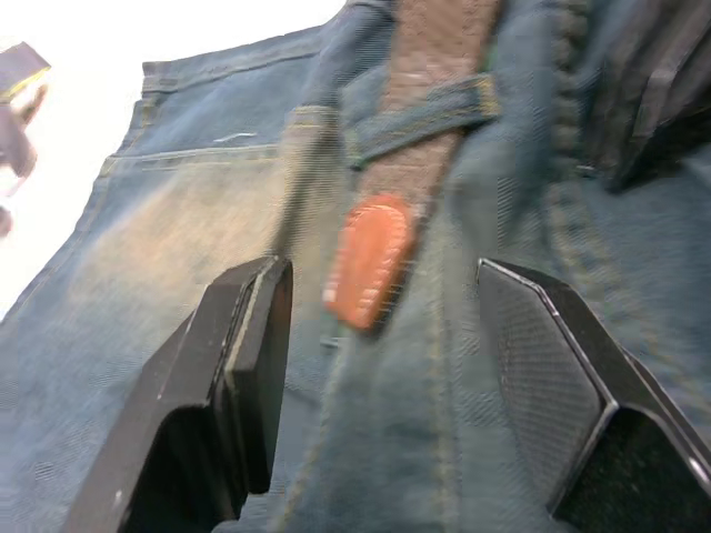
Input: Depth of the point at (559, 471) from the viewer? Measure in m. Reply in plain English.
Output: I'd say 0.064 meters.
Input: Calculate the distance from the point at (381, 138) to the belt near (409, 176). Measure in m. Reply in plain English.
Output: My estimate is 0.016 meters.
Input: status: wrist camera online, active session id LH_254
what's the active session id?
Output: the active session id is LH_254.
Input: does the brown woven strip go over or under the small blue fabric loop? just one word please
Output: under
Input: For this photo, is the belt near (409, 176) or the point at (324, 144) closer to the camera? Reply in plain English.
Output: Closer: the belt near (409, 176)
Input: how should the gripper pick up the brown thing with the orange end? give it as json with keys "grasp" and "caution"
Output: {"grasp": "pinch the orange end from both sides", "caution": "pull gently, since it's threaded through a loop"}
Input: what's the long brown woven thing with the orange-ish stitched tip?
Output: it's a belt.
